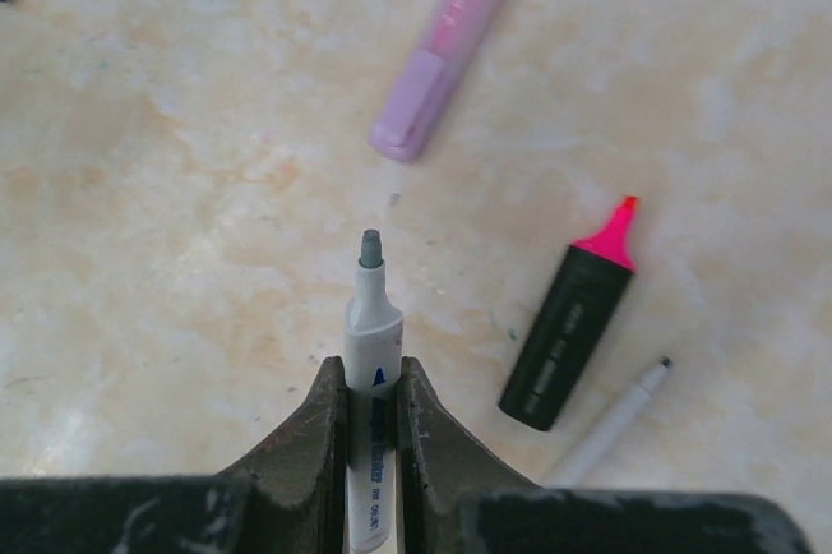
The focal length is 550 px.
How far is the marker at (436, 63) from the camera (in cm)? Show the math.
Physical size ≈ 2.2 cm
Edges: (415, 52), (461, 76)
Apparent size = √((461 − 415)² + (76 − 52)²) = 52 px
Distance = focal length × physical size ÷ apparent size = 550 × 2.2 ÷ 52 = 23.3 cm
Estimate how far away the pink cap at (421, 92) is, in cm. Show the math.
Physical size ≈ 4.6 cm
Edges: (387, 156), (441, 57)
Apparent size = √((441 − 387)² + (156 − 57)²) = 113 px
Distance = focal length × physical size ÷ apparent size = 550 × 4.6 ÷ 113 = 22.4 cm
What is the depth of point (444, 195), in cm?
24.5
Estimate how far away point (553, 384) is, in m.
0.220
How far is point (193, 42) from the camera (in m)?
0.278
